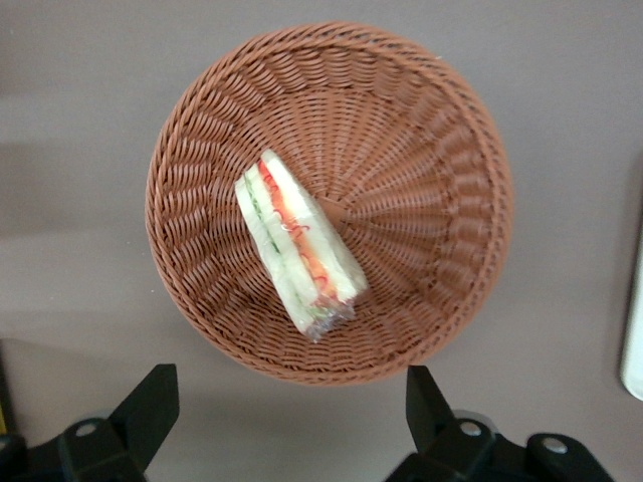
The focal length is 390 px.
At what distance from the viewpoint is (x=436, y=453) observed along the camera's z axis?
9.2 centimetres

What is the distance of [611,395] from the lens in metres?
0.40

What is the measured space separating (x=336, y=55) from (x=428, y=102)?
8.0cm

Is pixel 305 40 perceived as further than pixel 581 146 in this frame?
No

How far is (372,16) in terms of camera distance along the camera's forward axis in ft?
1.07

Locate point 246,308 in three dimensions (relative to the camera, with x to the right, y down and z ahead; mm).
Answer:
(-74, 59, 370)

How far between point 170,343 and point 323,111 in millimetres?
276

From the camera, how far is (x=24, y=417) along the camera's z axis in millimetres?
425

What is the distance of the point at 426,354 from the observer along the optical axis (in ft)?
1.10

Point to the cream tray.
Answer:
(633, 331)

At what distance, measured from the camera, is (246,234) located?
355mm

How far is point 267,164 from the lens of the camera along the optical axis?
310 mm

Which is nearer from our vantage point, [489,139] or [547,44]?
[489,139]

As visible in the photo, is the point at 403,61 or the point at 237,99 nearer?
the point at 403,61

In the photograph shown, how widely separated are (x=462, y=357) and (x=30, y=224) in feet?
1.47

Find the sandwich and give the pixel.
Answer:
(298, 244)

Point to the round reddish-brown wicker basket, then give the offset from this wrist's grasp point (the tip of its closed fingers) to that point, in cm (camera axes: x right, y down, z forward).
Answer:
(442,152), offset (11.2, -13.2, 16.6)

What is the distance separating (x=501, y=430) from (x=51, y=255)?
1.634 ft

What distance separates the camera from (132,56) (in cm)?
33.6

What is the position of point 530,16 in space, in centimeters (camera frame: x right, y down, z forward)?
(17.2, -19.1, 32.3)
